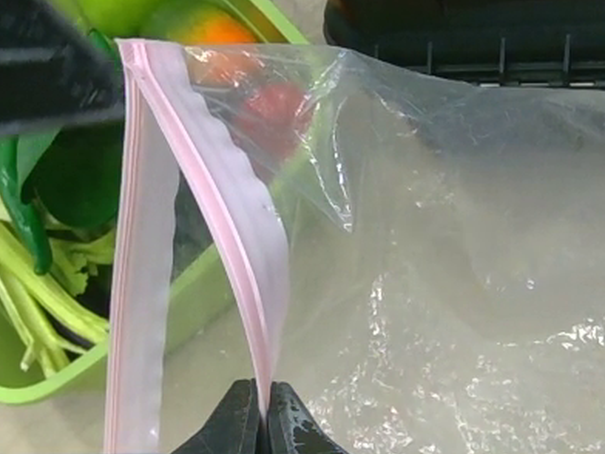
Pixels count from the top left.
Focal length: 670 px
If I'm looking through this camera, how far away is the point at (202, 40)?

44.8 cm

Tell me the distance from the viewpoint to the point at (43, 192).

37.3 cm

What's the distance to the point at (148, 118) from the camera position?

15.5 cm

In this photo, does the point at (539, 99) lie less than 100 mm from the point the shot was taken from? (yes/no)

no

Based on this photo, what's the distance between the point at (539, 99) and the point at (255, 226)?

19.0 cm

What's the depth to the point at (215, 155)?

14.0 cm

